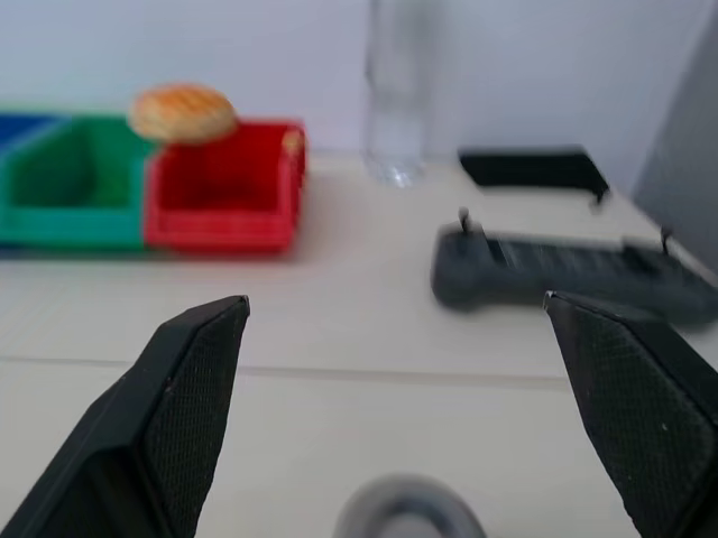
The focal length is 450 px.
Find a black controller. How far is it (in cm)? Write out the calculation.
Pixel: (479, 269)
Edge pixels: (435, 258), (695, 274)
Span in the image = √((695 - 435)² + (274 - 258)²) = 260 px
Actual span ≈ 21.3 cm
Distance from the camera = focal length × actual span / span in the image = 450 × 21.3 / 260 = 36.9 cm
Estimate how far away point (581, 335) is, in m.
0.088
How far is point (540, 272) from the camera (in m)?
0.347
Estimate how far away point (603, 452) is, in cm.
8.0
